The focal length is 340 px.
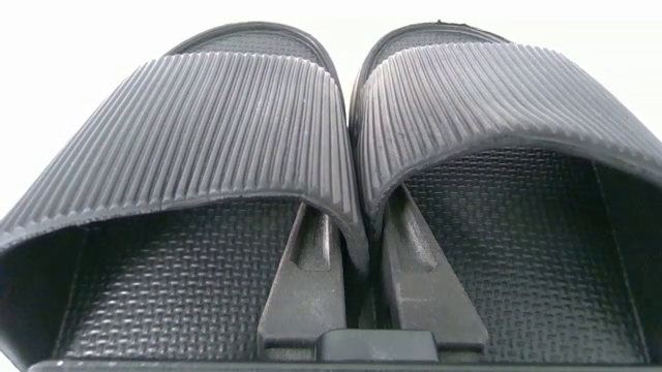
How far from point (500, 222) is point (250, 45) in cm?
11.4

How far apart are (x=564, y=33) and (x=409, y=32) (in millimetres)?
200

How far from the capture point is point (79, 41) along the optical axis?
10.23 inches

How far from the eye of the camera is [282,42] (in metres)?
0.140

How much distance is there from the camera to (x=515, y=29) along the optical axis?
268mm

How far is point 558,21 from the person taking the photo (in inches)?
10.71

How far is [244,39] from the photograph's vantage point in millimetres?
139

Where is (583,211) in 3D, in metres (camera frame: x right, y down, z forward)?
(0.079, 0.008, 0.102)

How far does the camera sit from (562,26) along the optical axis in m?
0.270

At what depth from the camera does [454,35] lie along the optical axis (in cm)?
14.4

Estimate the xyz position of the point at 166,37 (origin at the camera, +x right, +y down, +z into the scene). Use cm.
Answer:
(-11.7, -10.7, 24.4)

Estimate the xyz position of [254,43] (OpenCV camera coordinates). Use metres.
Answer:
(-0.030, -0.058, 0.139)

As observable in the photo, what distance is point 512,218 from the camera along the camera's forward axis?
104mm

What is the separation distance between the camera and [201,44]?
13.7 centimetres
